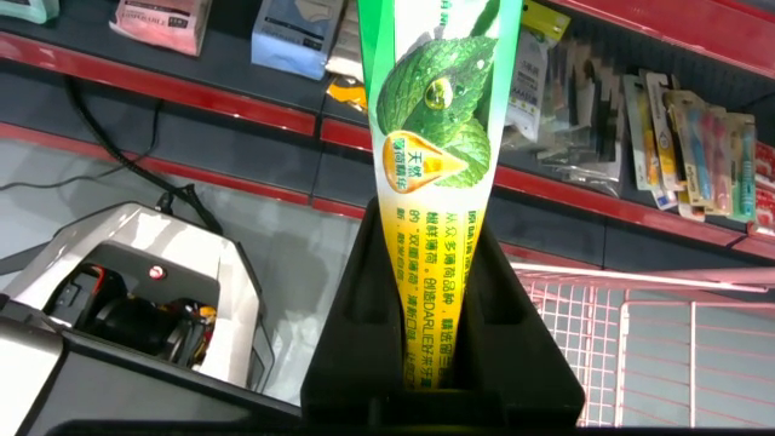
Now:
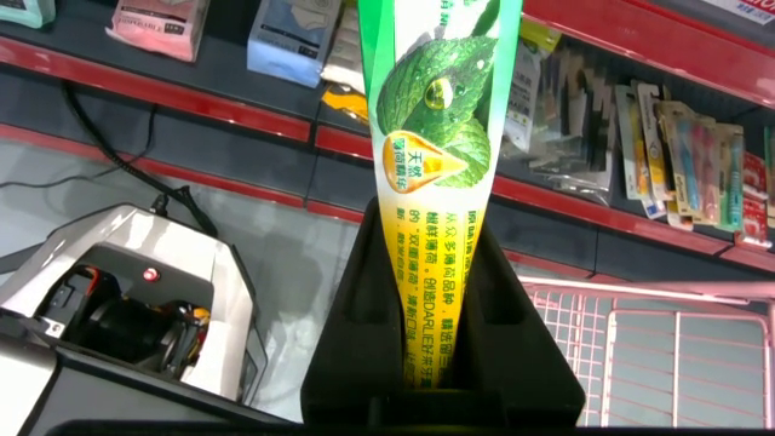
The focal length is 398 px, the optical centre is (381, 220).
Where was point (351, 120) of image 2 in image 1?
[357, 113]
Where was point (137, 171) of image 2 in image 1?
[141, 170]
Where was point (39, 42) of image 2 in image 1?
[43, 38]
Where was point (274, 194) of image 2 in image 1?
[279, 191]
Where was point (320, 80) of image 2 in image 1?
[325, 72]
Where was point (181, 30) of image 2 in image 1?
[184, 24]
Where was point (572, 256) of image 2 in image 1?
[580, 250]
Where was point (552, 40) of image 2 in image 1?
[559, 29]
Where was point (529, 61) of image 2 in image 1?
[536, 50]
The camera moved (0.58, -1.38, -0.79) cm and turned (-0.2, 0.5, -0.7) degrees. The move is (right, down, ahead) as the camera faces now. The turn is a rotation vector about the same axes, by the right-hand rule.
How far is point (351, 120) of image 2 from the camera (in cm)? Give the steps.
Match in image 1: (357, 113)
Lens distortion: small
Corrected for the turn = (357, 113) rotated by (0.2, -0.5, 0.7) degrees = (355, 111)
Parallax in y = 111 - 120 = -9 px, too small to triangulate
Depth by eye ≈ 69.2 cm
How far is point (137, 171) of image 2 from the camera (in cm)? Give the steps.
Match in image 1: (141, 170)
Lens distortion: small
Corrected for the turn = (141, 170) rotated by (0.2, -0.5, 0.7) degrees = (137, 165)
Parallax in y = 165 - 171 = -6 px, too small to triangulate
Depth by eye ≈ 100.8 cm
